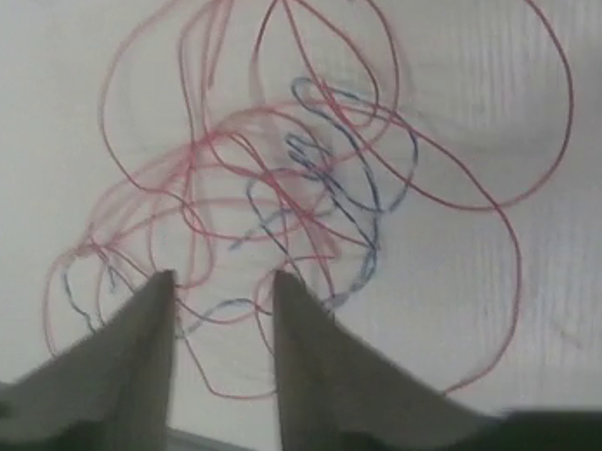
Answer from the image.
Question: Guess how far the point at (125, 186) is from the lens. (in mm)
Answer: That's 332 mm.

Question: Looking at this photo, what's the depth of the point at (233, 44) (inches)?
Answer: Depth: 11.3 in.

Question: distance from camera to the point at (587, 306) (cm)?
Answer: About 25.1 cm from the camera.

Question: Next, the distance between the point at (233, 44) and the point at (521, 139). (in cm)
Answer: roughly 12.3 cm

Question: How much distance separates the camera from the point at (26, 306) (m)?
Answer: Maybe 0.389 m.

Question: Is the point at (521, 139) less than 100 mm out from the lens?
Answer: No

